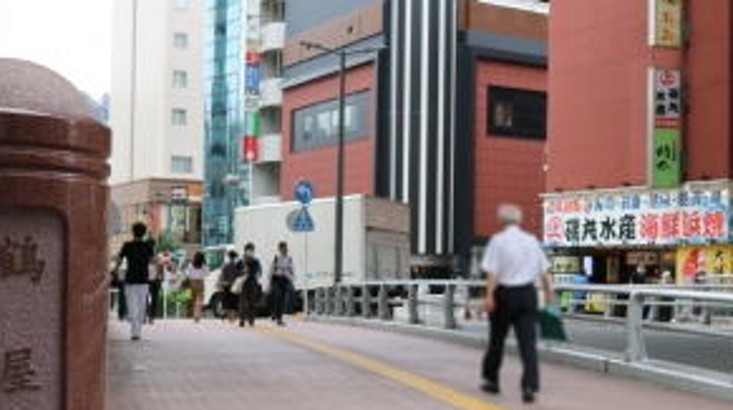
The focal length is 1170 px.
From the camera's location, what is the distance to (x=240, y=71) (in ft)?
247

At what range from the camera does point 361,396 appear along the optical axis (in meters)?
10.5

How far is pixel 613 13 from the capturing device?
39.1 metres

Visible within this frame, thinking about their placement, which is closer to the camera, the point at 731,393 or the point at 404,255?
the point at 731,393

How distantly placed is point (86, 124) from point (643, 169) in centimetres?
3590

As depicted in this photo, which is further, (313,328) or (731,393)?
(313,328)

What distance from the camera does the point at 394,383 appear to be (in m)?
11.5

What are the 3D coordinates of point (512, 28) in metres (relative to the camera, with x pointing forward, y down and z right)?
(56.70, -8.39, 7.01)

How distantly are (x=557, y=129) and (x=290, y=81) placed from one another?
71.7 feet

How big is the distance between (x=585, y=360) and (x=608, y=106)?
27024 millimetres

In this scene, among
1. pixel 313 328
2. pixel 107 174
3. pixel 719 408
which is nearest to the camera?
pixel 107 174

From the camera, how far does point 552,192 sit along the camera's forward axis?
41.7 m

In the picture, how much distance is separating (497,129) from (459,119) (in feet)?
7.50

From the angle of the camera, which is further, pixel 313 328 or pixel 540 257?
pixel 313 328

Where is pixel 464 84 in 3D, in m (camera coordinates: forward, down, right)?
(55.13, -5.60, 4.60)

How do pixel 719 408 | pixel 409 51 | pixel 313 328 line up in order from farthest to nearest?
1. pixel 409 51
2. pixel 313 328
3. pixel 719 408

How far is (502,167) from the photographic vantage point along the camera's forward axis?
56.1 m

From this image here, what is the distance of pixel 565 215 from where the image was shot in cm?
4083

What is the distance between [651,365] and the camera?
12052mm

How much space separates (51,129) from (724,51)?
1389 inches

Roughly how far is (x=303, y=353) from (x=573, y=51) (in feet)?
91.8

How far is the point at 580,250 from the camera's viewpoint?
40.7m

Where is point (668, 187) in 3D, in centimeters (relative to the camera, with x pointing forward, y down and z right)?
(3660, -55, 948)
